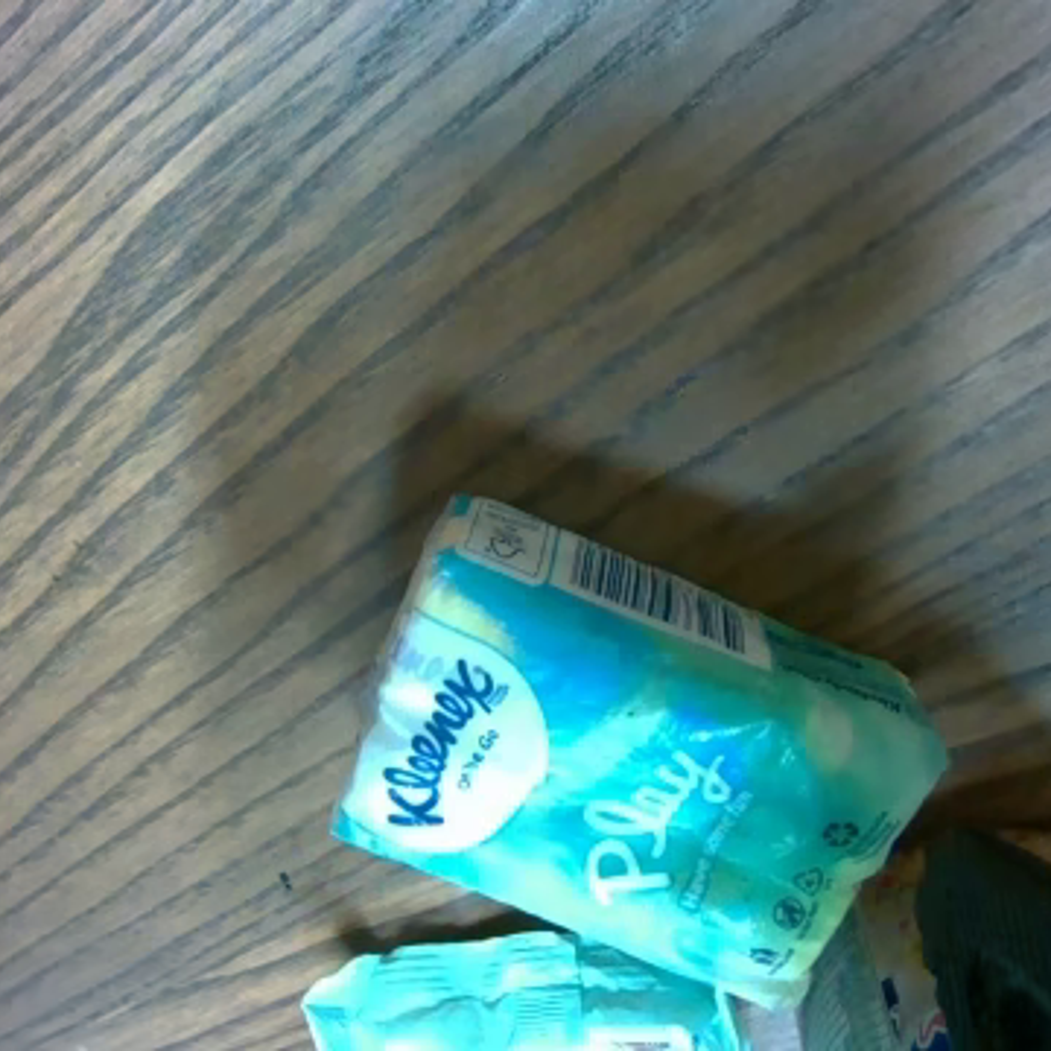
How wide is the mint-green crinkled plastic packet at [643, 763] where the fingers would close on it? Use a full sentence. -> To fit around the mint-green crinkled plastic packet at [643, 763], the fingers should spread 7.4 centimeters.
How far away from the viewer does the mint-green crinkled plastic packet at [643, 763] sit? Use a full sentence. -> The estimated depth of the mint-green crinkled plastic packet at [643, 763] from the camera is 12.7 centimeters.
